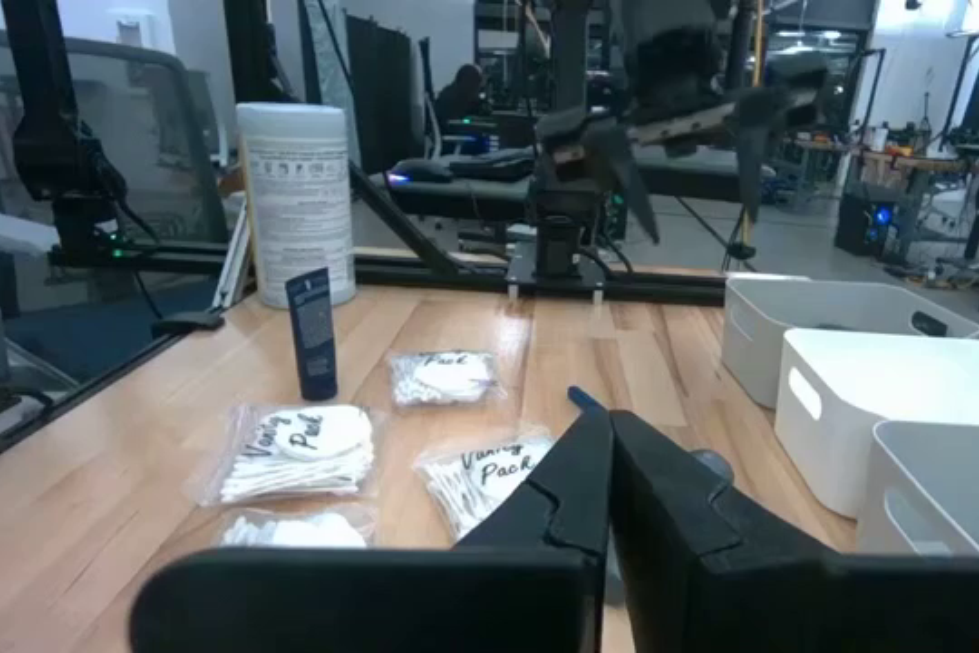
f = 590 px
To shift the view from the small dark tube @ (309, 296) toward the white packet @ (475, 474), should the camera pan right or left?
Answer:
right
To touch the small dark tube @ (309, 296) and then the white packet @ (475, 474), should the gripper travel to the left or right?
Answer:
right
If pixel rows were numbered from the bottom of the photo upward, which of the white packet @ (475, 474) or the small dark tube @ (309, 296) would sit on a higher-numbered row?
Answer:
the small dark tube
